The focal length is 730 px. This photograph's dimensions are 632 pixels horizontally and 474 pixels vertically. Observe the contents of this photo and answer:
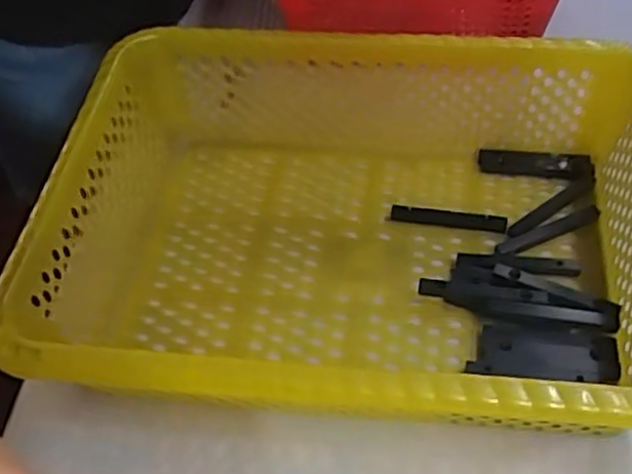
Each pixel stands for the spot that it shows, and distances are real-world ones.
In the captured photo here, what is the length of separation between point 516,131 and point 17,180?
436 millimetres

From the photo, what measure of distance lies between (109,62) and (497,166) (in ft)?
0.880

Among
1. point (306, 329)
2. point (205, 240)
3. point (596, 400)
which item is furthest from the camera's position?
point (205, 240)

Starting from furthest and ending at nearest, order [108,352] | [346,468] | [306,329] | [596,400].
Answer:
[306,329] > [346,468] > [108,352] > [596,400]

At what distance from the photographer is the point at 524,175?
48.9 centimetres

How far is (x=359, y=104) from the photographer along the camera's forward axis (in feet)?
1.665

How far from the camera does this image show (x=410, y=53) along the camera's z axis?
47.1 cm

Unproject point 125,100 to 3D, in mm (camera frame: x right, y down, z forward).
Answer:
(-125, -90, 485)

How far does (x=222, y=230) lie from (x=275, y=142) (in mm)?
81

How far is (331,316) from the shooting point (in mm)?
443

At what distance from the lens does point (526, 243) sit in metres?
0.449

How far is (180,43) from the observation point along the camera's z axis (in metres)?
0.495

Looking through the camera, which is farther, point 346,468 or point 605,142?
point 605,142

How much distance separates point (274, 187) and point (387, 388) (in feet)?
0.718

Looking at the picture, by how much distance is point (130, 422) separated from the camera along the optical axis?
0.415m

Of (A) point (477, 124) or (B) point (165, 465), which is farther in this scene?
(A) point (477, 124)

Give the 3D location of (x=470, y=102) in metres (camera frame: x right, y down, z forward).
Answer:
(0.105, -0.091, 0.487)

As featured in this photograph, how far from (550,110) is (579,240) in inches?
3.51

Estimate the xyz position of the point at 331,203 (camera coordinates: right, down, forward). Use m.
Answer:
(0.011, -0.023, 0.492)

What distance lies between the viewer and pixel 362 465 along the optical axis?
0.388 m

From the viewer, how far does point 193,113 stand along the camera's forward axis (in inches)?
20.51

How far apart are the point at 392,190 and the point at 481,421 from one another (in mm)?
173

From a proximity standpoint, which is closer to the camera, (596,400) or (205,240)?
(596,400)
